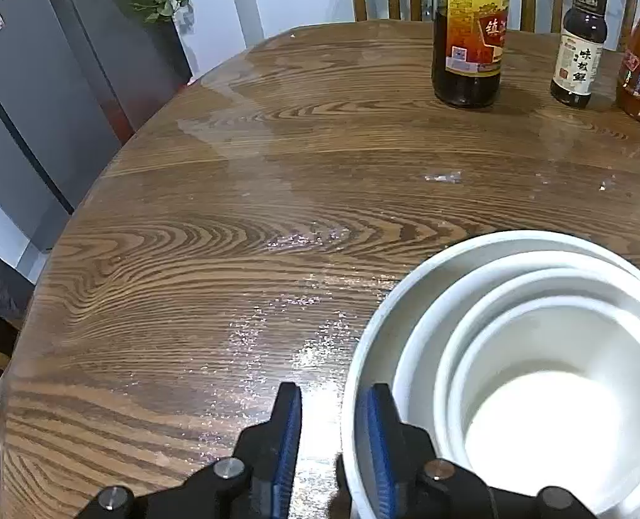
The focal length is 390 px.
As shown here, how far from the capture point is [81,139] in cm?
97.8

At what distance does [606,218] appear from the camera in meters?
0.224

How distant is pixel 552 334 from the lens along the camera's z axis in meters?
0.128

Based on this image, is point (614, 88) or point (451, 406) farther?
point (614, 88)

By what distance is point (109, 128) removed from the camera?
952mm

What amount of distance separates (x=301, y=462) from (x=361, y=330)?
77mm

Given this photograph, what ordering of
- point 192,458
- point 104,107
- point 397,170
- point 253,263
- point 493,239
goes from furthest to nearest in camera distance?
point 104,107
point 397,170
point 253,263
point 192,458
point 493,239

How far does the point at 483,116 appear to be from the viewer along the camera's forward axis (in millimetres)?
309

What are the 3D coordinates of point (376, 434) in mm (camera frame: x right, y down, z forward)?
(14, 45, 90)

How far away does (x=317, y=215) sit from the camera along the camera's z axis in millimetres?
259

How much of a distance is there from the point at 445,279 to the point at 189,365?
5.90 inches

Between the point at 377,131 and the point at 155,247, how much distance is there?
19.9 centimetres

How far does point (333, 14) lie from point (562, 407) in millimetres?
1398

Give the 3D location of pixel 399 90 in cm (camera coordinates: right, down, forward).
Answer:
(7.5, -16.9, 34.9)

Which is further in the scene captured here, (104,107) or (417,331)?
(104,107)

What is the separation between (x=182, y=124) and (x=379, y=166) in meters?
0.223

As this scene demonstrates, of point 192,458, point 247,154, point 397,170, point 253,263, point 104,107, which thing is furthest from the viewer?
point 104,107

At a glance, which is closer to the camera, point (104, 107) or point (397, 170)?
point (397, 170)

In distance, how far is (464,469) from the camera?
2.79 inches

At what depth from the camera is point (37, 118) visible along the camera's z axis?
2.934 feet

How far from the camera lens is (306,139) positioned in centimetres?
31.5

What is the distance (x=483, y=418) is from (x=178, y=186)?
282mm

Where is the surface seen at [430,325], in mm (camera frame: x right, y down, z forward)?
(36, 21, 121)
